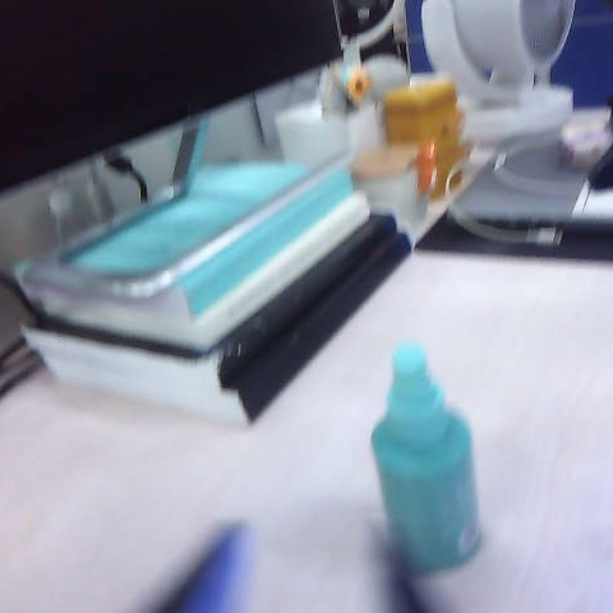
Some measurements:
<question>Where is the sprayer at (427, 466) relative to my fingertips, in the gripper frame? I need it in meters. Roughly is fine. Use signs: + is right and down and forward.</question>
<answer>0.04, 0.10, 0.12</answer>
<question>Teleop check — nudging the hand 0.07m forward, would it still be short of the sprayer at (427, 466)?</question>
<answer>Yes</answer>
